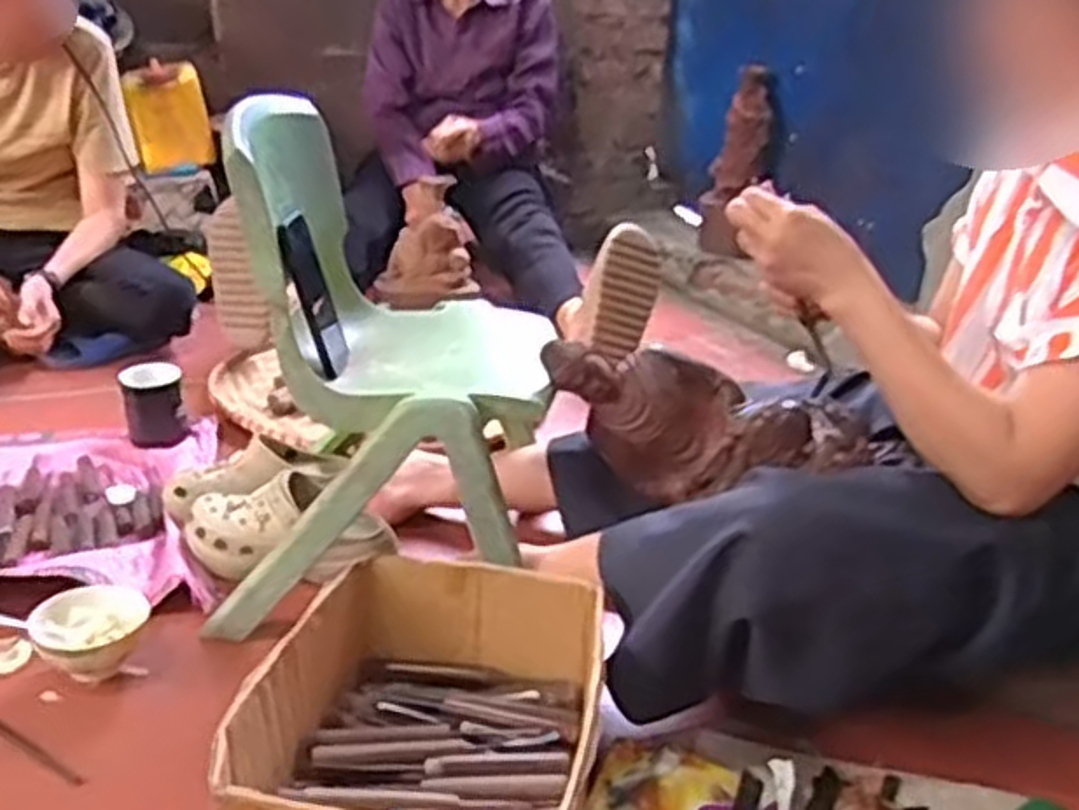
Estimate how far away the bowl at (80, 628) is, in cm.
104.8
